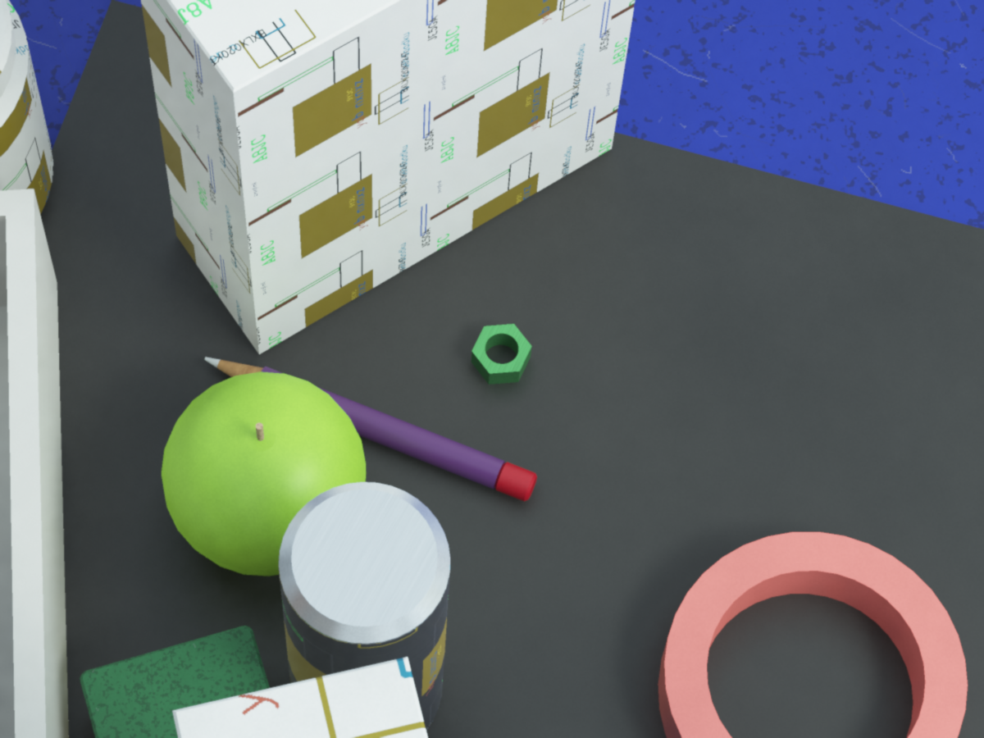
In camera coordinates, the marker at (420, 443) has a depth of 39.2 inches.
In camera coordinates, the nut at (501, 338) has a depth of 40.1 inches.
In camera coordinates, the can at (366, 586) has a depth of 33.1 inches.
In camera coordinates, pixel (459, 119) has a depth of 37.6 inches.
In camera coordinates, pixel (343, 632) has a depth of 32.9 inches.
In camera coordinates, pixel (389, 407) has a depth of 39.8 inches.
